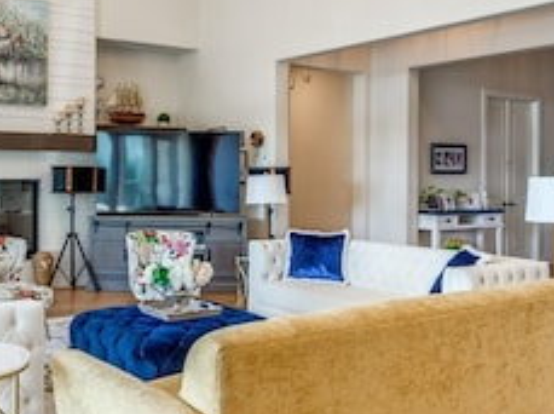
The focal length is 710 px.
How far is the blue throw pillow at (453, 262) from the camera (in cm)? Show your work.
Edge pixels: (429, 292), (478, 252)
Actual size ≈ 40.0 cm
Size in pixels = √((478 − 429)² + (292 − 252)²) = 63 px
Distance = focal length × actual size ÷ size in pixels = 710 × 40.0 ÷ 63 = 450.8 cm
